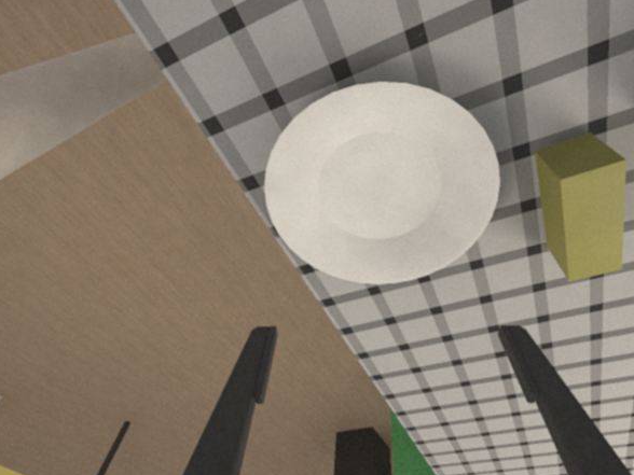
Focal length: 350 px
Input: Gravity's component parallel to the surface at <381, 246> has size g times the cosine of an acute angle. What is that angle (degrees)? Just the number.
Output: 61
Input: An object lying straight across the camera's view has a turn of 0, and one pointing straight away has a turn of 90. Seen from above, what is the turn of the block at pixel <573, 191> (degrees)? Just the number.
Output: 63
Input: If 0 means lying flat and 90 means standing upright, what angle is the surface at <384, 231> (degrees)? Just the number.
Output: 0
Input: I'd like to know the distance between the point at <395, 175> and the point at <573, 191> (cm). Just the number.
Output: 10.0
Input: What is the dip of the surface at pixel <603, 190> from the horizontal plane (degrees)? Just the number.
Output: 0
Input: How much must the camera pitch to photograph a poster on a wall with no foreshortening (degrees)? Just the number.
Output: 51
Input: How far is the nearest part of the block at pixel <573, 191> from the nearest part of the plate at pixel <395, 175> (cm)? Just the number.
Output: 2.6
